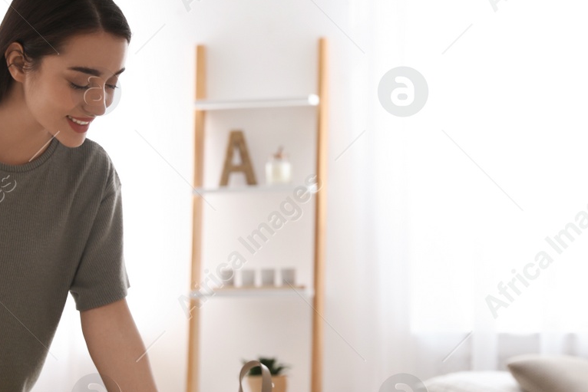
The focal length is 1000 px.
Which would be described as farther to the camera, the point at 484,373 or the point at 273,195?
the point at 273,195

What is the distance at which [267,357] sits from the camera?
355 centimetres

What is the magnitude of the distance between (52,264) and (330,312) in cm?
214

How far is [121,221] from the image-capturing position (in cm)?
152

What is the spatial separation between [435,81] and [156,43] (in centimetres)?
103

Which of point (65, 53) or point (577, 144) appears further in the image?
point (577, 144)

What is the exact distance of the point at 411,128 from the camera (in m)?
3.43

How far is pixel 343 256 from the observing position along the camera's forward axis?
3516 mm

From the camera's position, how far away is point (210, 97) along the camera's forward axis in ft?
12.1

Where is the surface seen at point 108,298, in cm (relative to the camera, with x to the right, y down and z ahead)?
(-28, 15, 148)

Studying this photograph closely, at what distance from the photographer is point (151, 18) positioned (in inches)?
145

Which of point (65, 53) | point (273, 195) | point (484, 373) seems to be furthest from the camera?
point (273, 195)

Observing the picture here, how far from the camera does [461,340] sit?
335 centimetres

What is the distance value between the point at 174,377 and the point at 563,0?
187cm

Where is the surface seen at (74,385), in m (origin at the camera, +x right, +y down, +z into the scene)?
(-0.77, 0.67, 3.45)

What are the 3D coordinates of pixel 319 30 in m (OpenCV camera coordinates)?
(0.09, -0.59, 3.61)

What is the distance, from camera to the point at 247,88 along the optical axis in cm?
366

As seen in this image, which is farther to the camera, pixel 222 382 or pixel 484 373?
pixel 222 382

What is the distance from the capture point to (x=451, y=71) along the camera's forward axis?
11.3 feet

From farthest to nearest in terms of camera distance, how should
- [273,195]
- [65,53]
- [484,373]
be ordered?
[273,195], [484,373], [65,53]

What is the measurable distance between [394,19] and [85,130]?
224 centimetres

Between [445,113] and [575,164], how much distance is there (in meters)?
0.46

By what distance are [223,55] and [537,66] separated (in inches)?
43.7
